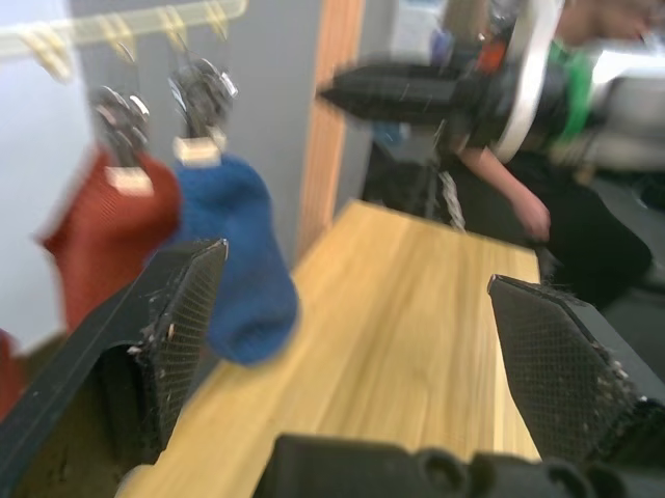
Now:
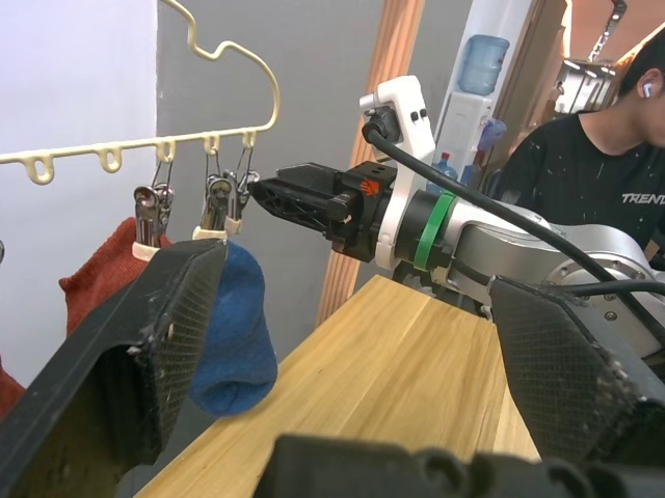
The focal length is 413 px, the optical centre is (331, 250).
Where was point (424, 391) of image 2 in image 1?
[421, 311]
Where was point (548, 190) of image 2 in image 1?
hidden
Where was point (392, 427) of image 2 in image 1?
[396, 350]
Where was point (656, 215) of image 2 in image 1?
hidden
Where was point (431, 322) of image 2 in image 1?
[415, 243]
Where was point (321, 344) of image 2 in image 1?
[308, 279]
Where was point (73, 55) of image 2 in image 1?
out of view
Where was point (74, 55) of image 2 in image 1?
out of view
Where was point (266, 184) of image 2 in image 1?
moved
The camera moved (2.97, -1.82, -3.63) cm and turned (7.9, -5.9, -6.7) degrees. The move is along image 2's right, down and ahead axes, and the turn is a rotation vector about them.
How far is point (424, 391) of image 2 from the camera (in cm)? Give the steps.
Same point in image 1: (421, 311)
Lens distortion: small
Corrected for the turn = (421, 311) rotated by (-7.9, 5.9, 6.7) degrees = (459, 387)
Disparity in x = 459 − 424 = 35 px
Pixels from centre = 459 − 331 = 128 px
Depth = (focal length × move right − pixels from centre × move ahead) / disparity = (413 × 2.97 − 128 × (-3.63)) / 35 = (1226.61 − (-464.64)) / 35 = 1691.25 / 35 = 48.3 cm
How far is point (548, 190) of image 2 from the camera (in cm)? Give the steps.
Same point in image 1: hidden, so can't triangulate
Depth by eye ≈ 93.3 cm
